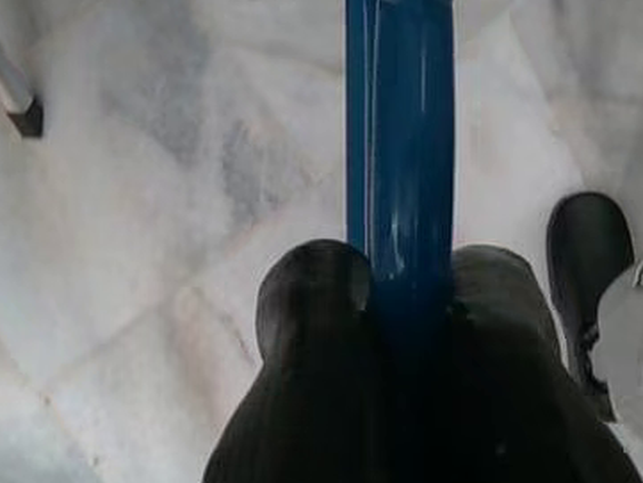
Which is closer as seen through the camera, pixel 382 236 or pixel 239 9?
pixel 382 236

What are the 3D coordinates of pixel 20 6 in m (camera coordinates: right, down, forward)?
(-0.285, -0.222, 0.684)

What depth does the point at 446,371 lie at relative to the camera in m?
0.076

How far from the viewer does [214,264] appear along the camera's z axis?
2.191 feet

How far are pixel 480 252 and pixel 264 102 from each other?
564mm

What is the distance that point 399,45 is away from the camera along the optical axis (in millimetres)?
75

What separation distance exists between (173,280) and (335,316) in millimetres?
614

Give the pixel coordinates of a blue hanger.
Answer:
(410,59)

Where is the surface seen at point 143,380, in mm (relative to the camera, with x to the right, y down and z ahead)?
(-174, 137, 697)

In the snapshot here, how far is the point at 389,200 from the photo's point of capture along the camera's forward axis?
79 millimetres

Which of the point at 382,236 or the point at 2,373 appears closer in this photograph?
the point at 382,236

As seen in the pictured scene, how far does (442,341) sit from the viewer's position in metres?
0.080

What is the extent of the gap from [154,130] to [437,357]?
627 mm

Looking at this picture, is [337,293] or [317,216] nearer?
[337,293]

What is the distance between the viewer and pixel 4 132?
700 mm

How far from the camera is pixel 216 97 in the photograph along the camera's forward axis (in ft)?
2.153

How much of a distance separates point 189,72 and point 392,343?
615 mm

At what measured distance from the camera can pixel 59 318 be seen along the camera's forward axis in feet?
2.316
